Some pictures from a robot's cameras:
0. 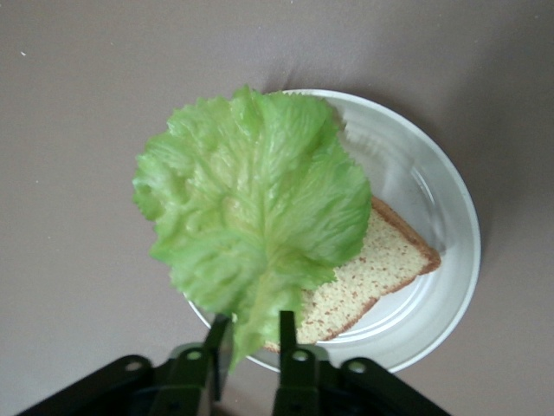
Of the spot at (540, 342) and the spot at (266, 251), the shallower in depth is the spot at (266, 251).
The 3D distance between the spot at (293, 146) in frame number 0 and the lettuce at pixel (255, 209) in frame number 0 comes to 33 mm.
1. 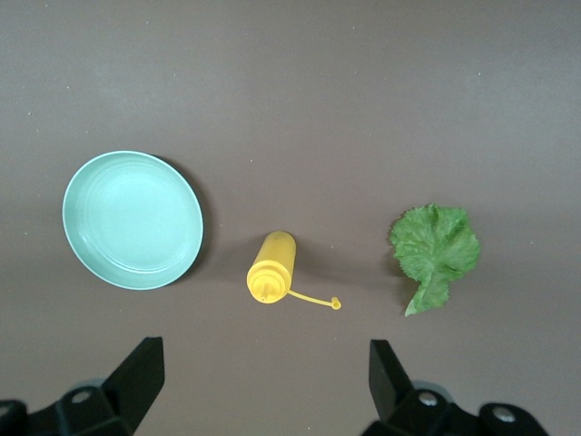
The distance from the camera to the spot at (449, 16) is 432 mm.
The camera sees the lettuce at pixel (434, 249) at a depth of 487 mm.
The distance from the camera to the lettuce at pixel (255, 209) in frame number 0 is 153 mm.
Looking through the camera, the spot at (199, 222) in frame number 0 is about 154 mm away.
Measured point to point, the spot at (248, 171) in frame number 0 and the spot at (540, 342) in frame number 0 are 219 mm apart.
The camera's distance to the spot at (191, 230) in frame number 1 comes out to 497 mm.
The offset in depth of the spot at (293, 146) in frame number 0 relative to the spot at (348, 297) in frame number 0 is -65 mm.
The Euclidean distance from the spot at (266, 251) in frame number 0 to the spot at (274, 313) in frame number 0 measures 29 mm.
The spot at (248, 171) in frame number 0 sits 154 mm from the camera.
